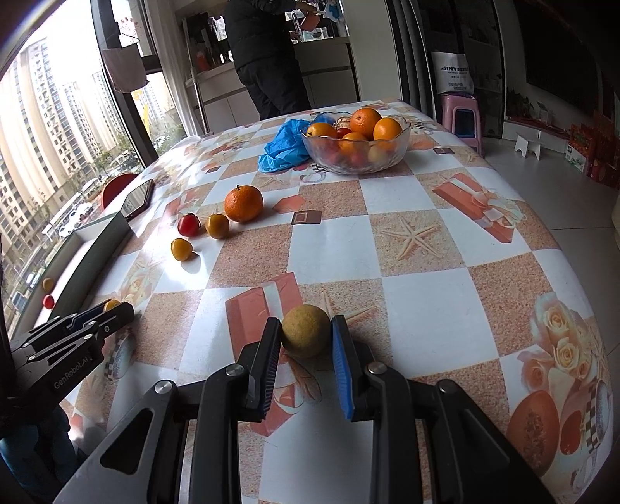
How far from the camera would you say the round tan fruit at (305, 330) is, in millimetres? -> 105 mm
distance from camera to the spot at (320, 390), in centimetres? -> 10.7 cm
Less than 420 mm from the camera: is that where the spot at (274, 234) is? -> yes
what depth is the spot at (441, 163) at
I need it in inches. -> 8.8 in
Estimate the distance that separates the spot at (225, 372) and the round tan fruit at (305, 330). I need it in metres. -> 0.044 m
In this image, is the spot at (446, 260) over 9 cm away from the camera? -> yes
